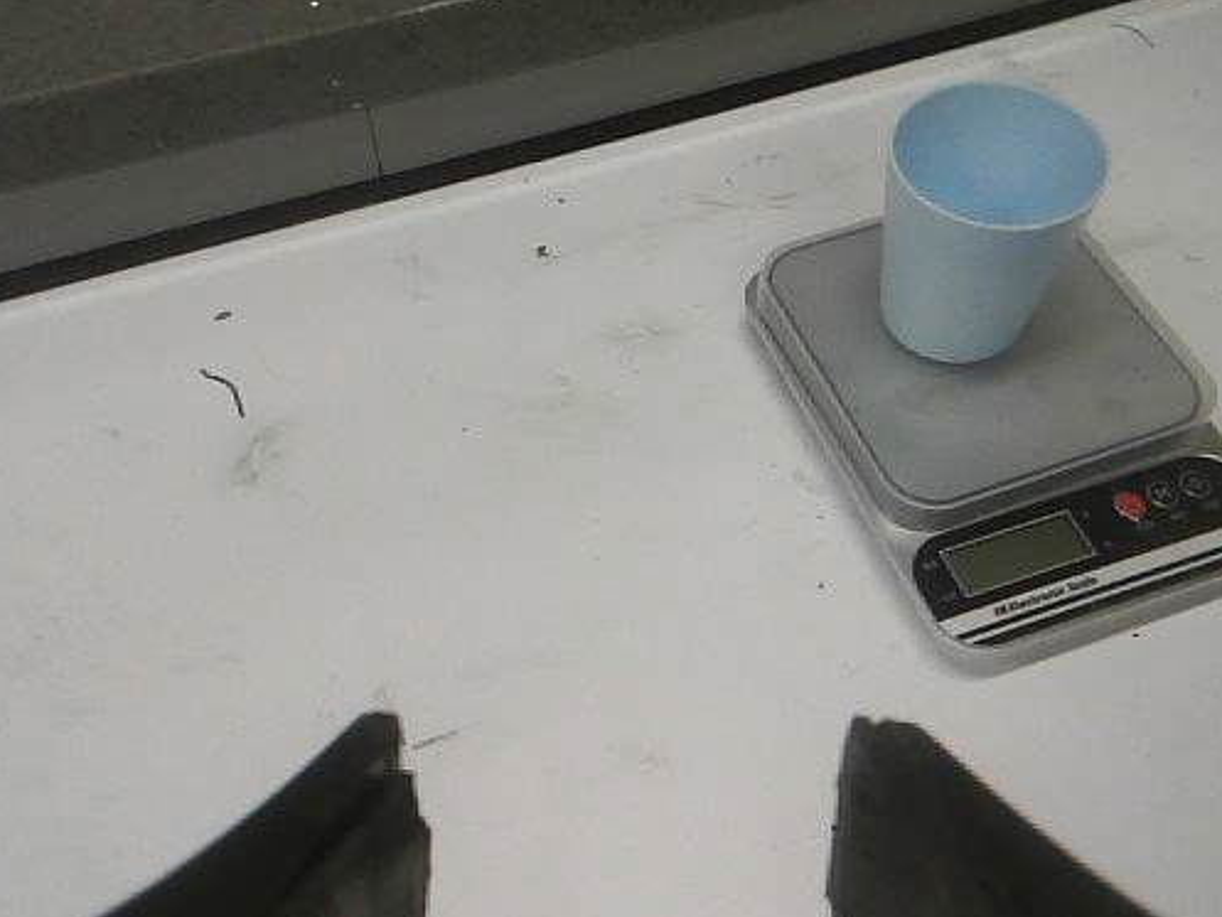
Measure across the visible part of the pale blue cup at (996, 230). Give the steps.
True span ≈ 6.8 cm
Opposite edges: (889, 180), (1062, 262)
Apparent span = √((1062 − 889)² + (262 − 180)²) = 191 px
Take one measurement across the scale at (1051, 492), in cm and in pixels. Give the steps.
True span ≈ 14.5 cm
Opposite edges: (859, 504), (1163, 328)
Apparent span = √((1163 − 859)² + (504 − 328)²) = 351 px
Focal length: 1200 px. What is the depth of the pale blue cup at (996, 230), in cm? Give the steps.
Depth = focal length × true span / apparent span = 1200 × 6.8 / 191 = 42.7 cm
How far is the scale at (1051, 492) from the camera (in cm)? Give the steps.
Depth = focal length × true span / apparent span = 1200 × 14.5 / 351 = 49.6 cm
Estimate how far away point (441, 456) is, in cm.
49.9
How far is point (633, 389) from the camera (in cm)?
51.9
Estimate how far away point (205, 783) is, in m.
0.420
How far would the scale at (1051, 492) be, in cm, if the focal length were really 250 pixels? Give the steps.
Depth = focal length × true span / apparent span = 250 × 14.5 / 351 = 10.3 cm
